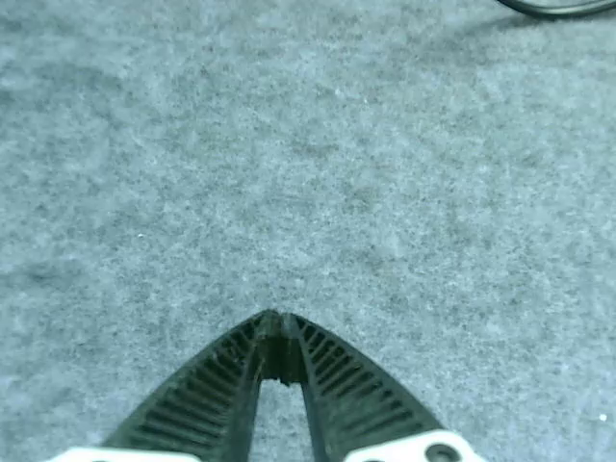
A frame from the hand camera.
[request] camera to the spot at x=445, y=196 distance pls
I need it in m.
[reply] Roughly 0.156 metres.
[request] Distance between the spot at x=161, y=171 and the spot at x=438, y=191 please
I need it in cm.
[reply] I get 9.7 centimetres.
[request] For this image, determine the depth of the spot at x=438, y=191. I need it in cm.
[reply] I'd say 15.6 centimetres.
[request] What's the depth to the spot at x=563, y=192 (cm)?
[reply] Looks like 16.0 centimetres.
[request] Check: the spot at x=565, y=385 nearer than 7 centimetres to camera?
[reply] no
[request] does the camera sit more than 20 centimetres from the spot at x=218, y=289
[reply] no
